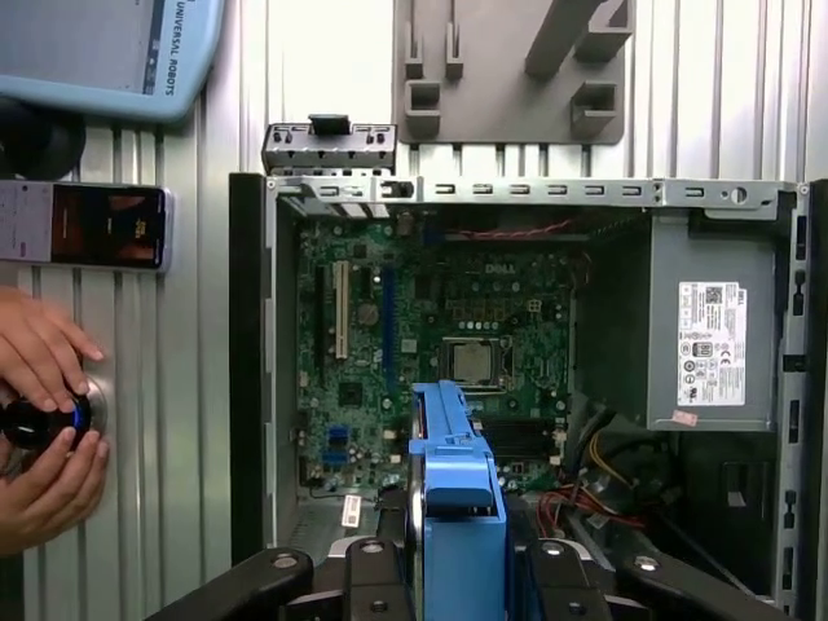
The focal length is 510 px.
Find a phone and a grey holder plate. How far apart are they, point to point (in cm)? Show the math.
Phone: pixel (117, 227), depth: about 46.5 cm
Grey holder plate: pixel (527, 70), depth: about 46.0 cm
Gap across the image: about 40.0 cm
Depth gap = 46.5 - 46.0 = 0.5 cm
Total distance = sqrt(gap across the image^2 + depth gap^2) = sqrt(40.0^2 + 0.5^2) = 40.0 cm
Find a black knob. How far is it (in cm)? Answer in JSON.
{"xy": [30, 427], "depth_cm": 43.6}
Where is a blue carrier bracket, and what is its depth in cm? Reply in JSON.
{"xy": [463, 516], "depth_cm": 13.6}
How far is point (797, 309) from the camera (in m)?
0.31
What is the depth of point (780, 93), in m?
0.47
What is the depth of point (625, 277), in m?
0.35
